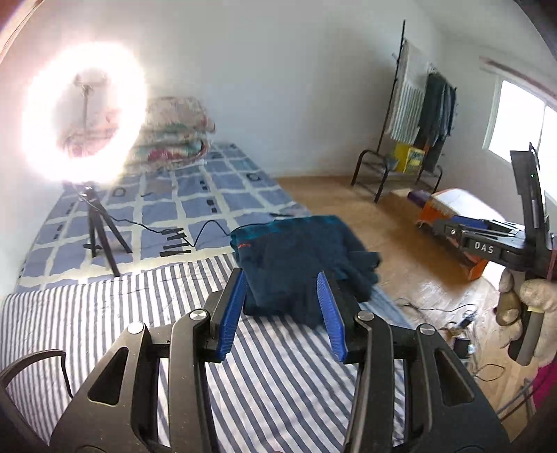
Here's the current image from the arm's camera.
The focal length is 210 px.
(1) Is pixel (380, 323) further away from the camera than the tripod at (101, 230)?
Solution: Nope.
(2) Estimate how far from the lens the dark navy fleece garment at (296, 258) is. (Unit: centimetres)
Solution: 44.7 centimetres.
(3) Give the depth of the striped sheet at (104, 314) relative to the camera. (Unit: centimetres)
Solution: 31.4 centimetres.
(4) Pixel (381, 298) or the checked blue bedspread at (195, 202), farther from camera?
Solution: The checked blue bedspread at (195, 202).
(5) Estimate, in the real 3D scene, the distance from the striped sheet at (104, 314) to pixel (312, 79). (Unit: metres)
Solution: 1.847 metres.
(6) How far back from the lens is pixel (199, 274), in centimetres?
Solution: 46.9 centimetres.
